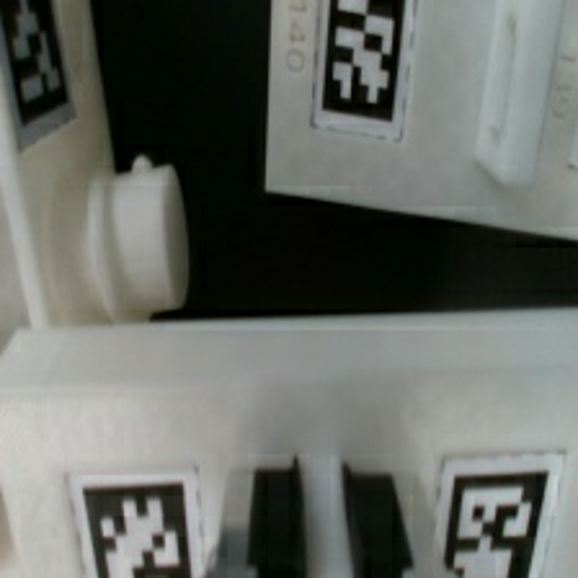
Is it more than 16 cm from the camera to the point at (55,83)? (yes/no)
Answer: no
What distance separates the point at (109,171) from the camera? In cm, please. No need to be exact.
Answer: In camera coordinates, the point at (109,171) has a depth of 12 cm.
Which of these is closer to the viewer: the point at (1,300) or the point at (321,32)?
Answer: Looking at the point at (1,300) and the point at (321,32), what sits nearer the lens is the point at (321,32).
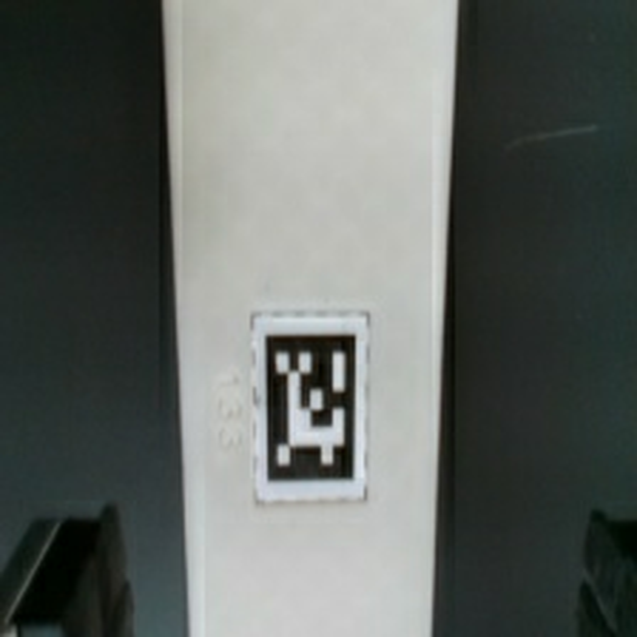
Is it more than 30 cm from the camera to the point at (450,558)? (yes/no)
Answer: no
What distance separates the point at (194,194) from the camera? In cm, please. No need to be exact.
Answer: In camera coordinates, the point at (194,194) has a depth of 9 cm.
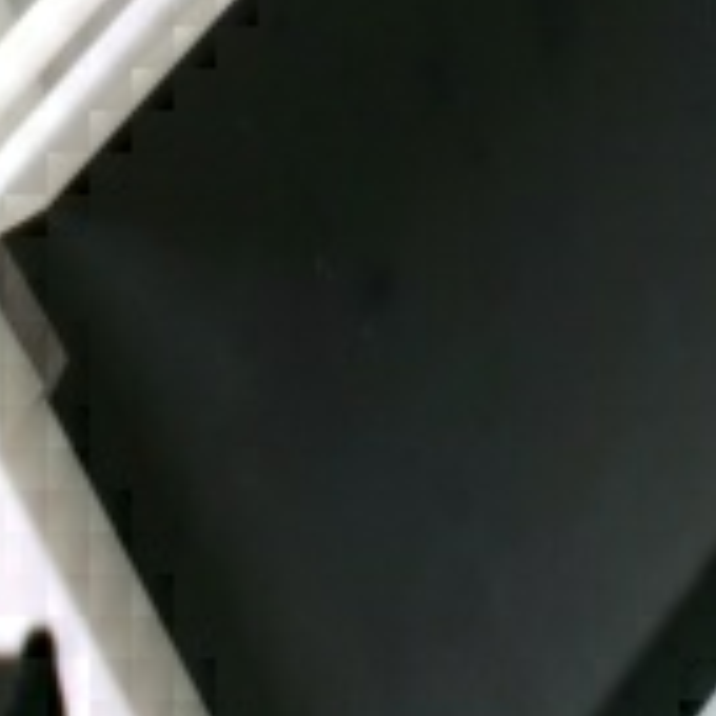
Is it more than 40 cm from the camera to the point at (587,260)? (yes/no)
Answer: no
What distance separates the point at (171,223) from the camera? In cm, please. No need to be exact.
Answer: In camera coordinates, the point at (171,223) has a depth of 22 cm.
